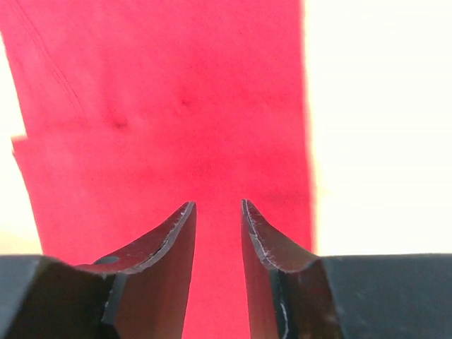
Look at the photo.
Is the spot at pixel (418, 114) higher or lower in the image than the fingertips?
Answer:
higher
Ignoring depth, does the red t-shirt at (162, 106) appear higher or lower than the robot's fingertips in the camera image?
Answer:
higher
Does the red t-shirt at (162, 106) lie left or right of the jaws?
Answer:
left
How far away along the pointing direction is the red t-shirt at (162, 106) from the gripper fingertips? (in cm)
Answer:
9.1
